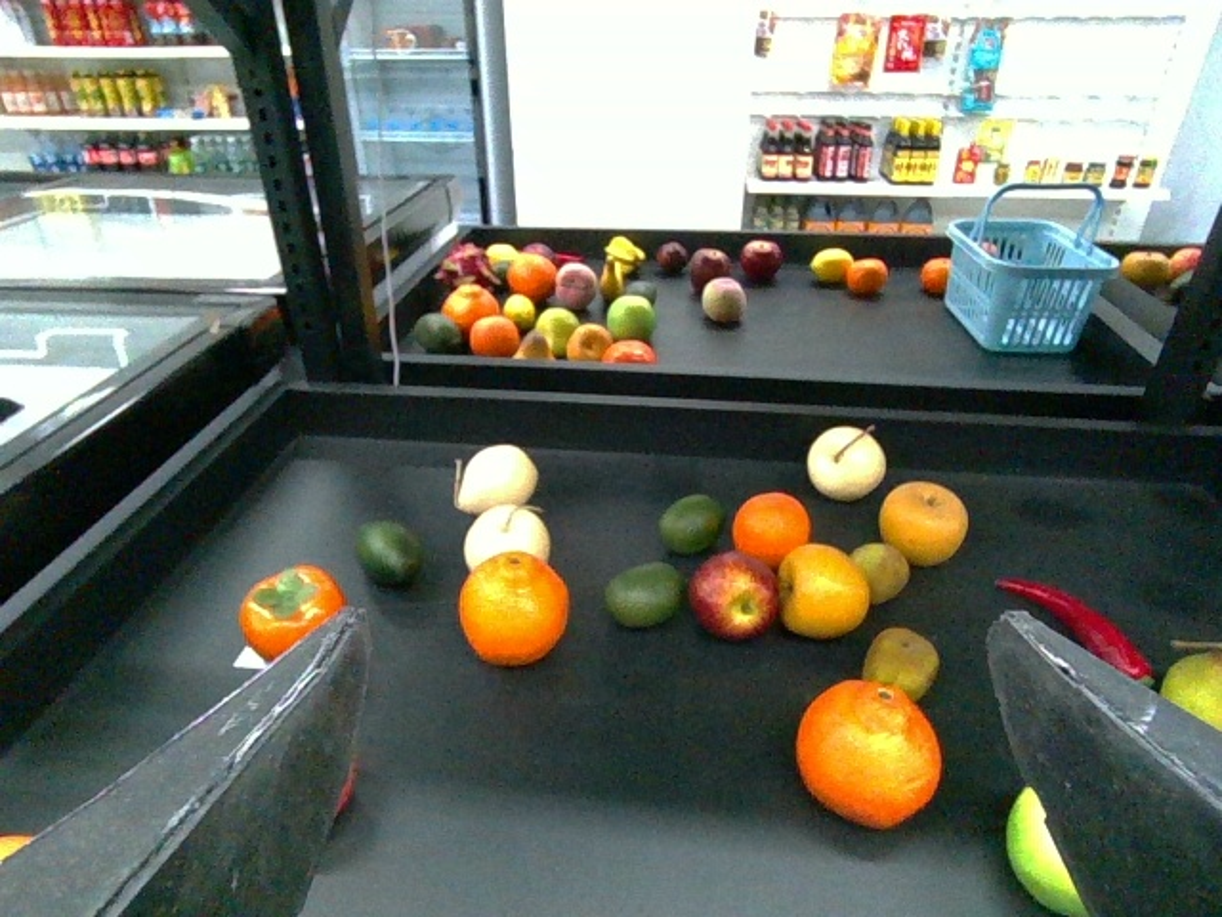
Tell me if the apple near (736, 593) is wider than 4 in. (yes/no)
no
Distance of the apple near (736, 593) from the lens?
67 cm
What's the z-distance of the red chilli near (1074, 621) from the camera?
70 cm
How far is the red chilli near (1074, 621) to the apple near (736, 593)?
33 cm
